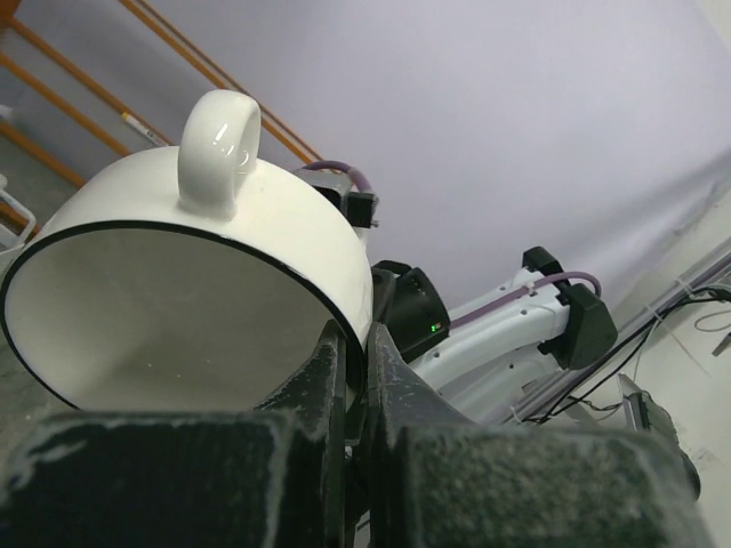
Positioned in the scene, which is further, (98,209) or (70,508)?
(98,209)

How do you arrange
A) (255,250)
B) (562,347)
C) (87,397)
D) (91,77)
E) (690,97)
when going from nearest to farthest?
(255,250)
(87,397)
(562,347)
(91,77)
(690,97)

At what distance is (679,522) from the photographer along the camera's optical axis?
0.104 feet

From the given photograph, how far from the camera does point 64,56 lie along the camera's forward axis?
65.3 centimetres

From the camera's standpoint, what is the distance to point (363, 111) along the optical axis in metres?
0.71

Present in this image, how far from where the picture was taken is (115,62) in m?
0.67

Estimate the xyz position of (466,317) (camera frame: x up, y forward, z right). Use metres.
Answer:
(-0.039, 0.424, 0.097)

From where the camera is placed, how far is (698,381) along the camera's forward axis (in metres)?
0.82

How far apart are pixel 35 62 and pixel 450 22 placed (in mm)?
600

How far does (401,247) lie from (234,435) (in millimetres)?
759

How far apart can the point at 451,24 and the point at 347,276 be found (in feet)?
2.23

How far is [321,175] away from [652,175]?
0.70 m

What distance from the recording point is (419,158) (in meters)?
0.74

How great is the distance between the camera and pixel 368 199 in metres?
0.30

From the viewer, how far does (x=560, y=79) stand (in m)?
0.71

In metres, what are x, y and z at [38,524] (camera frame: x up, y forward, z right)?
(-0.018, 0.032, -0.024)

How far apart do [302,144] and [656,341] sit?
0.70 metres

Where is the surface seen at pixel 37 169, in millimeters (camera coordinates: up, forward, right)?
(160, 659, -488)

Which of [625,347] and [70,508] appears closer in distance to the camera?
[70,508]

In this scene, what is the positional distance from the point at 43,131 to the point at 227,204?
2.446ft

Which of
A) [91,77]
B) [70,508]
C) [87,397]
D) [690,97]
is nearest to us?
[70,508]

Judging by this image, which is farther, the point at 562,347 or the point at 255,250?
the point at 562,347

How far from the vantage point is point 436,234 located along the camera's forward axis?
0.78 m
